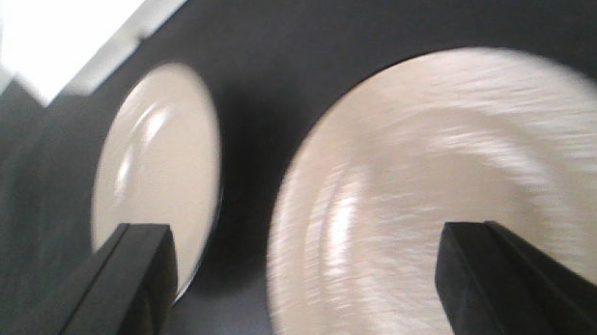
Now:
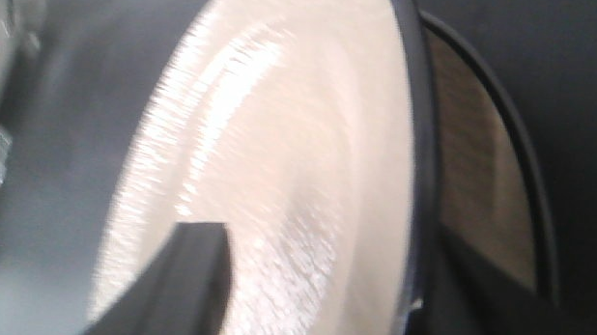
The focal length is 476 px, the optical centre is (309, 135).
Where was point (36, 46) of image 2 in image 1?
out of view
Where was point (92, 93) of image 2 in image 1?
[36, 196]
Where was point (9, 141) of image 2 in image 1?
out of view
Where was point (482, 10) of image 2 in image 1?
[204, 54]
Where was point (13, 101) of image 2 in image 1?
out of view
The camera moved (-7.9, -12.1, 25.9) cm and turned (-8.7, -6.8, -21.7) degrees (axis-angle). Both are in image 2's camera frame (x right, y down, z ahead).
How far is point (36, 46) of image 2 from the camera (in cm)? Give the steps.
In image 1: out of view, so can't triangulate
Depth ≈ 82.4 cm
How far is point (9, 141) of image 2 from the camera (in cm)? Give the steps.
In image 1: out of view, so can't triangulate
Depth ≈ 74.2 cm
